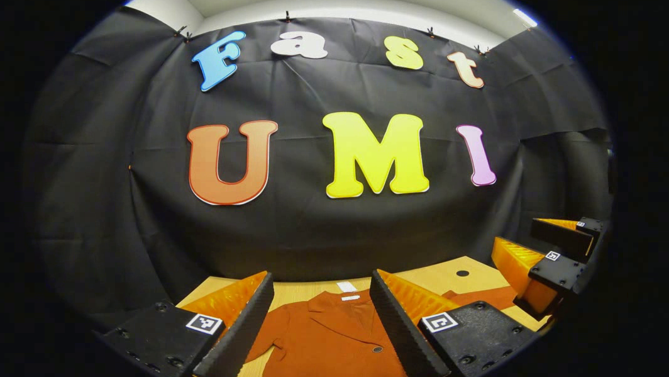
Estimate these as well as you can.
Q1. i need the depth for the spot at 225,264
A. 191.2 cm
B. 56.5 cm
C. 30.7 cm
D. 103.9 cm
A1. B. 56.5 cm

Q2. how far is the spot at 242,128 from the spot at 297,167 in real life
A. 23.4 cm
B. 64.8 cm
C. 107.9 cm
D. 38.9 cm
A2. A. 23.4 cm

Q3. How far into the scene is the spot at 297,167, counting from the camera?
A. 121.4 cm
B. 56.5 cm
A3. B. 56.5 cm

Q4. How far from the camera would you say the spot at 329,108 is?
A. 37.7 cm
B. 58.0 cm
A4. B. 58.0 cm

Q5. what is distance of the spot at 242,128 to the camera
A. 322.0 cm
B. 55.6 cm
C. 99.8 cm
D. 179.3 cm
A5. B. 55.6 cm

